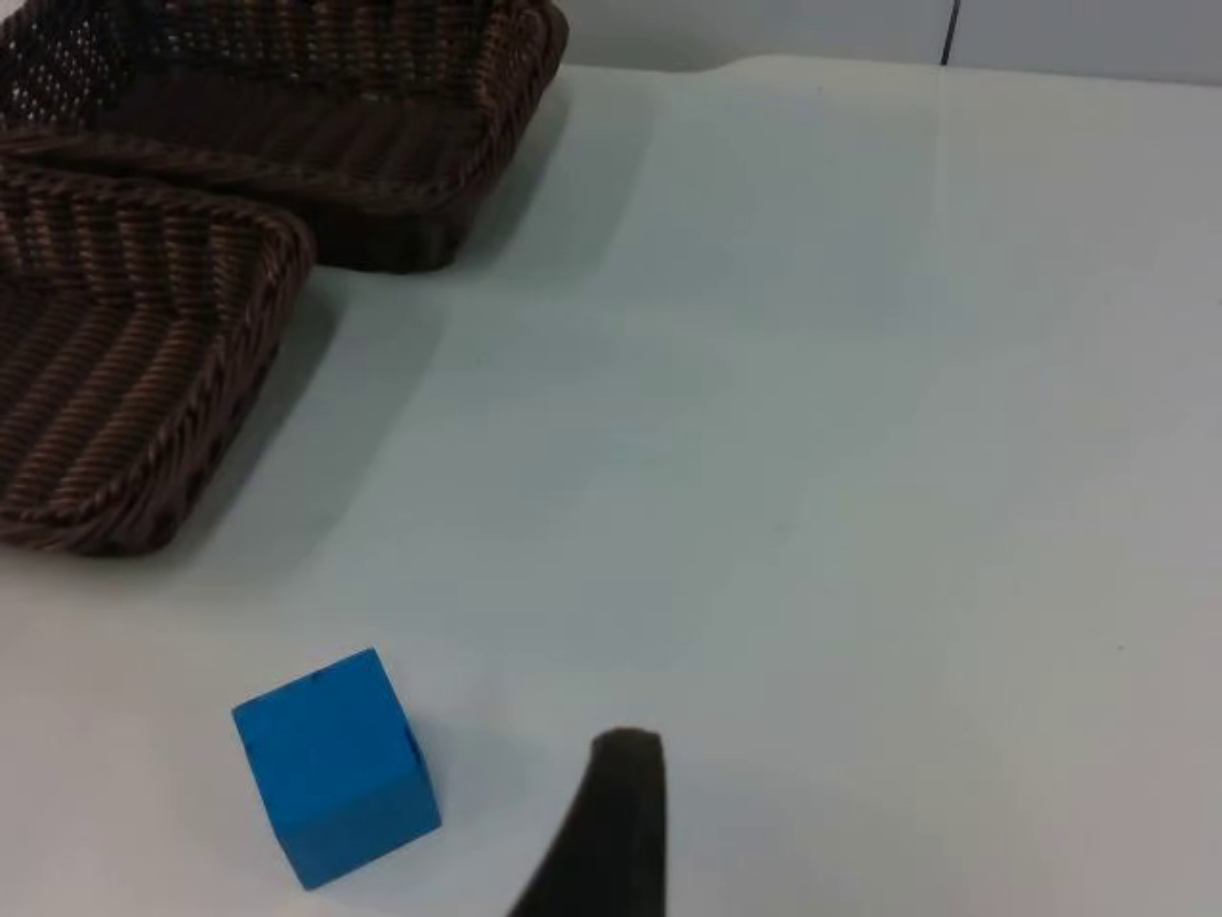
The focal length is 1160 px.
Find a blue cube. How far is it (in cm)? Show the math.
Position in the image: (333, 753)
Opposite edges: (299, 681), (376, 856)
Size in pixels = √((376 − 299)² + (856 − 681)²) = 191 px
Actual size ≈ 6.4 cm
Distance = focal length × actual size / size in pixels = 1160 × 6.4 / 191 = 38.9 cm
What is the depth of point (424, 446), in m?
0.52
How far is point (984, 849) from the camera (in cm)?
39.8
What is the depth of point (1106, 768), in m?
0.42
